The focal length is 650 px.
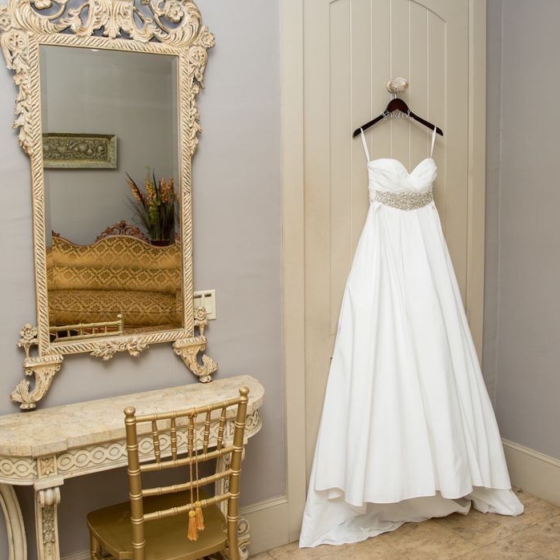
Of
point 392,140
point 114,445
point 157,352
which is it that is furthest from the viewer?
point 392,140

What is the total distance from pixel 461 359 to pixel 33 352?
1.69 m

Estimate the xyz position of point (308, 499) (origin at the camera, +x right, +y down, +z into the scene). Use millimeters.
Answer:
(116, 909, 2693)

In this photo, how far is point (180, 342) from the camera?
7.88 ft

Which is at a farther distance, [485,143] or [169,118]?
[485,143]

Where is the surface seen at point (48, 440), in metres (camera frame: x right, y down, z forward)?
(-0.67, 0.46, 1.89)

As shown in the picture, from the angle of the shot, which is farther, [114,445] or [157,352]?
[157,352]

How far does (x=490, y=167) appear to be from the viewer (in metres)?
3.21

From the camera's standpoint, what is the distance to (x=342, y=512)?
2713 millimetres

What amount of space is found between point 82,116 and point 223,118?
0.53 meters

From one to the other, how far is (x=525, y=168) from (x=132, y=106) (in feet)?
6.16

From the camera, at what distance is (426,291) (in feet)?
8.90

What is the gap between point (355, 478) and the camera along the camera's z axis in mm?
2551

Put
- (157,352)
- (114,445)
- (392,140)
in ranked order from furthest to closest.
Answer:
1. (392,140)
2. (157,352)
3. (114,445)

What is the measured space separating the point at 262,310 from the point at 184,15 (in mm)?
1131

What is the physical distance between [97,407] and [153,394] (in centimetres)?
21

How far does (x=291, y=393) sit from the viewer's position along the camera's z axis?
2673 millimetres

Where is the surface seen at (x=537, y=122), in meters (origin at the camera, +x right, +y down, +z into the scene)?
(1.20, -0.73, 3.02)

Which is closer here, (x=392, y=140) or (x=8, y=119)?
(x=8, y=119)

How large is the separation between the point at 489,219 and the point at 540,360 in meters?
0.72

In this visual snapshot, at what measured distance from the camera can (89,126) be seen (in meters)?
2.18

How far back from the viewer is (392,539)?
8.84 feet

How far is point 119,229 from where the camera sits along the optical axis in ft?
7.42
